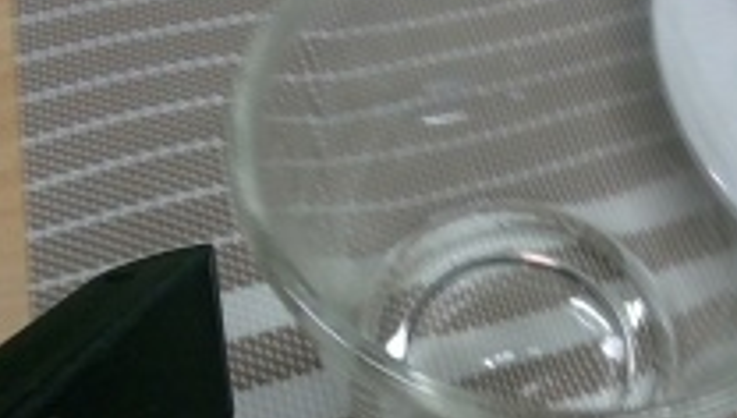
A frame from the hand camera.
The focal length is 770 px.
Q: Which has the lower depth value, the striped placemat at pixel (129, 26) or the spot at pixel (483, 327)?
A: The spot at pixel (483, 327)
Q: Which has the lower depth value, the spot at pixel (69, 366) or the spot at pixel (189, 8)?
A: The spot at pixel (69, 366)
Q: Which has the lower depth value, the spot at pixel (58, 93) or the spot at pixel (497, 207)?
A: The spot at pixel (497, 207)
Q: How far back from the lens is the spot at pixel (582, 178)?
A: 6.9 inches
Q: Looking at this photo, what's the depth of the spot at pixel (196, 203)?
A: 7.2 inches
